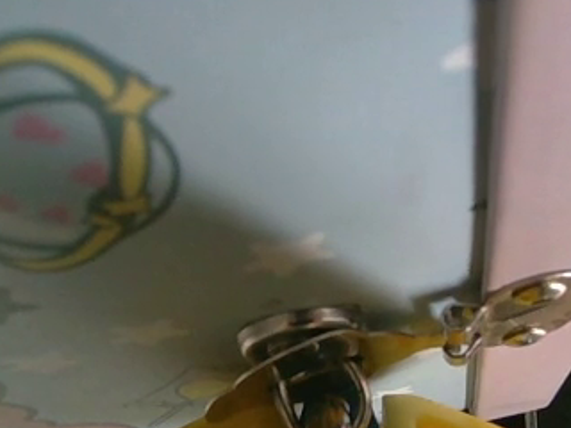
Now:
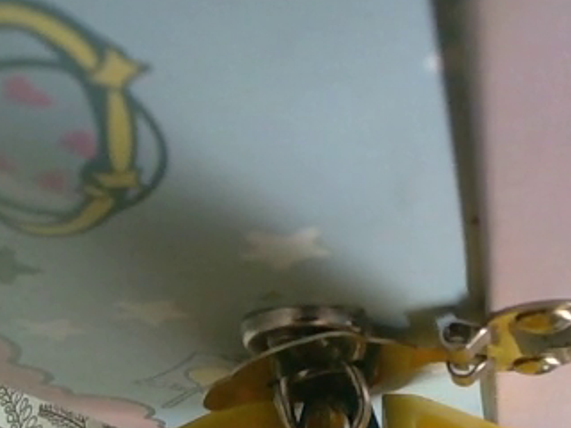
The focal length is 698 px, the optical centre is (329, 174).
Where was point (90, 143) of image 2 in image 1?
moved
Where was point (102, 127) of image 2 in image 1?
moved
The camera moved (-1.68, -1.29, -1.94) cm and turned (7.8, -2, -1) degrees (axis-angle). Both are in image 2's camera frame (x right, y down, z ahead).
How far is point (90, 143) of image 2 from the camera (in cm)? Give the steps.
In image 1: it moved, so can't triangulate
Depth ≈ 4.8 cm
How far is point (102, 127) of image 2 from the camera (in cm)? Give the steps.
In image 1: it moved, so can't triangulate
Depth ≈ 4.7 cm
